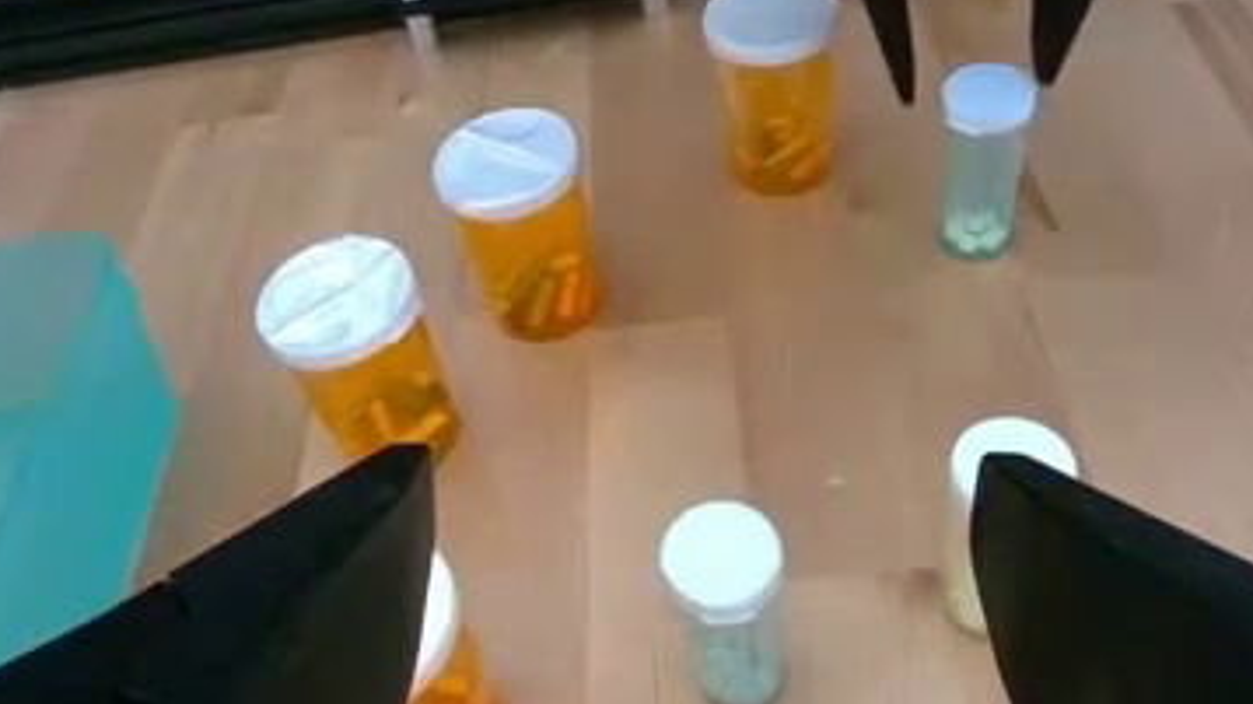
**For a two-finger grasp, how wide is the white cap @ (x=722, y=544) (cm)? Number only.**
2.7

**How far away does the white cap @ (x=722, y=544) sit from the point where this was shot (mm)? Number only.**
258

